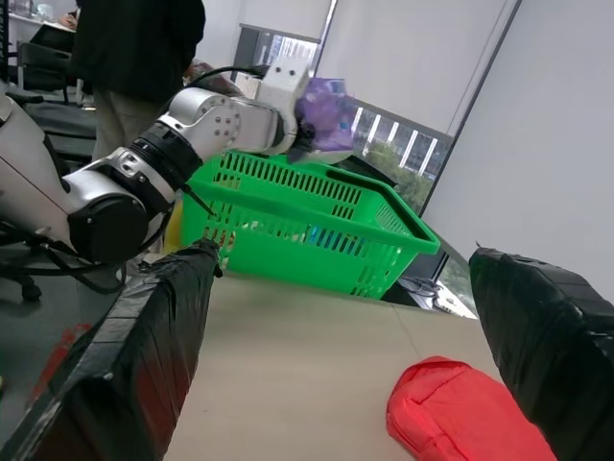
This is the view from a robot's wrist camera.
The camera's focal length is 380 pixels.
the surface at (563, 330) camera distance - 6.5 cm.
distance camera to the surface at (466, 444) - 33.8 cm.
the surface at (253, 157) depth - 69.6 cm.
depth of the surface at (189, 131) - 33.0 cm.
